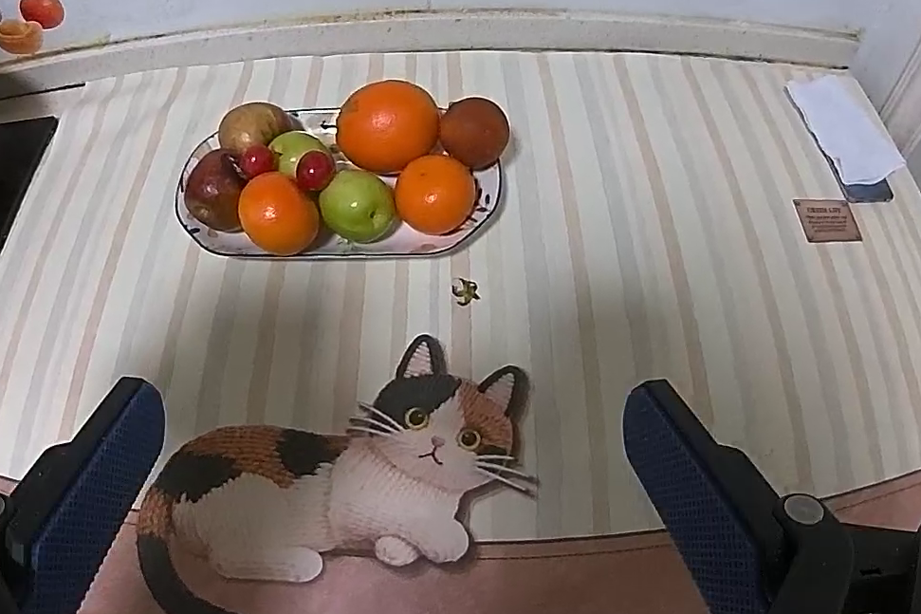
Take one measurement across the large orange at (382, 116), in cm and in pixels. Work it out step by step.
Actual span ≈ 7.2 cm
Endpoints: (363, 86), (410, 161)
Span in pixels = √((410 − 363)² + (161 − 86)²) = 89 px
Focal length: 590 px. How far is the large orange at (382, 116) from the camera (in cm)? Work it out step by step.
Depth = focal length × actual span ÷ span in pixels = 590 × 7.2 ÷ 89 = 47.7 cm
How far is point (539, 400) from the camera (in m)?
0.388
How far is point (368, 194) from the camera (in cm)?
43.4
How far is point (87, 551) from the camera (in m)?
0.076
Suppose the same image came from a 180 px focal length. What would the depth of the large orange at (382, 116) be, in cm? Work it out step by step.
Depth = focal length × actual span ÷ span in pixels = 180 × 7.2 ÷ 89 = 14.6 cm
